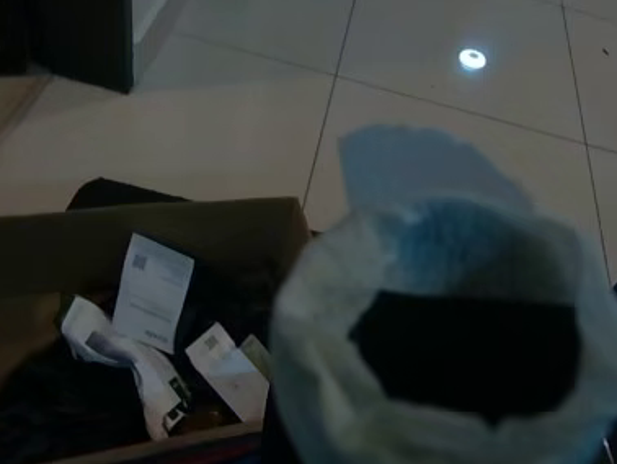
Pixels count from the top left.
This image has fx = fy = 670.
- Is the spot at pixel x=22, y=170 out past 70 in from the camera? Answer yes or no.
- No
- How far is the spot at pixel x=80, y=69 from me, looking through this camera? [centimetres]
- ~104.2 cm
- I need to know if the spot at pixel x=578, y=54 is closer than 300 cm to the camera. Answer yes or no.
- Yes
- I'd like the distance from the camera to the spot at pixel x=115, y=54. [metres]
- ~1.008 m
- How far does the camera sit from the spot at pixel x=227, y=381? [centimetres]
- ~70.5 cm
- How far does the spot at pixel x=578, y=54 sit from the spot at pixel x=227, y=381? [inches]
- ~42.1 in
